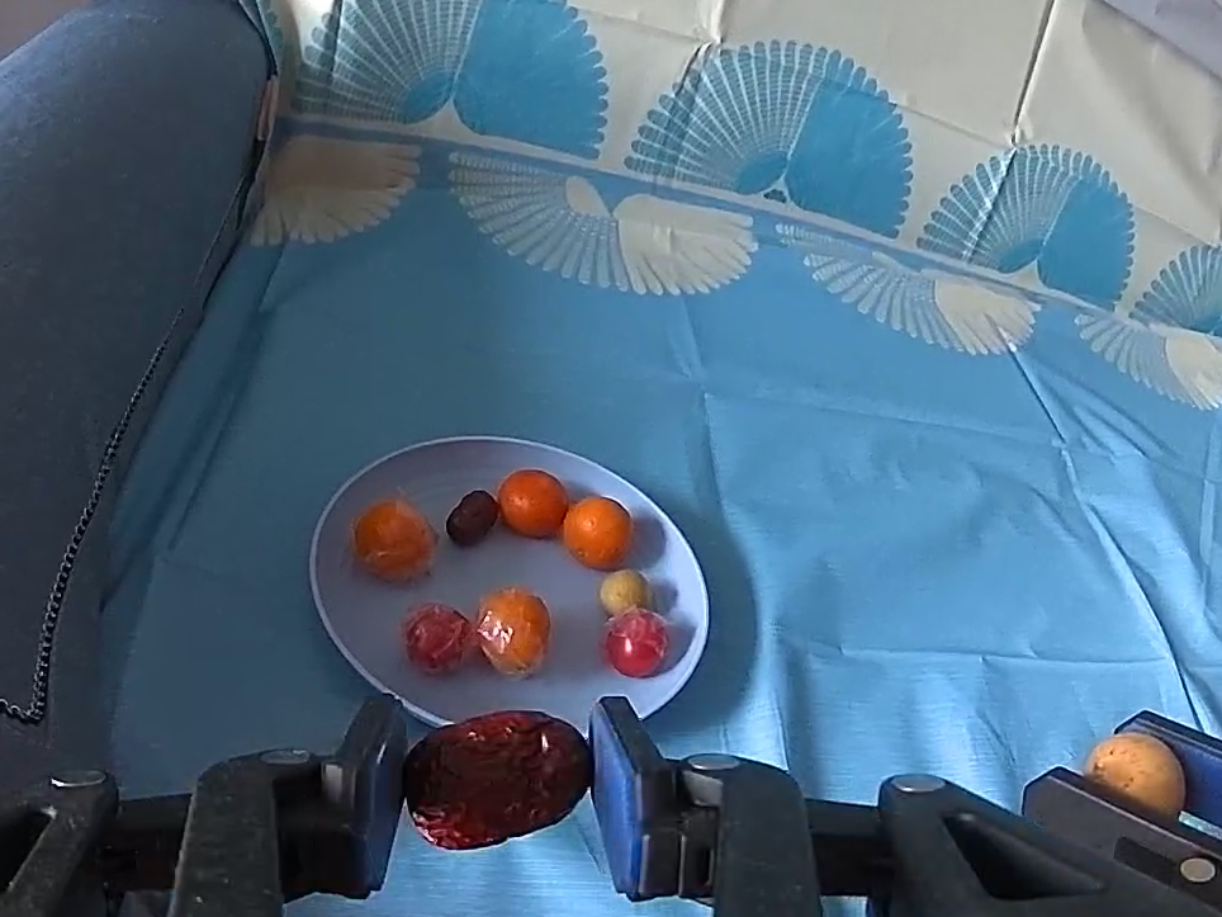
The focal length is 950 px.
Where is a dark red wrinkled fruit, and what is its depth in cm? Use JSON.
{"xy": [489, 781], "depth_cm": 13.5}
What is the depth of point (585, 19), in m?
0.70
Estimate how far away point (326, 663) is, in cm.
41.0
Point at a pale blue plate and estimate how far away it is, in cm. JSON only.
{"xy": [341, 576], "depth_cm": 44.0}
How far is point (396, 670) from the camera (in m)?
0.41
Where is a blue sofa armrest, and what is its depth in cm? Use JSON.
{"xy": [24, 253], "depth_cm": 38.2}
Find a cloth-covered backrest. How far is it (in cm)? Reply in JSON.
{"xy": [785, 24], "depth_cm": 70.3}
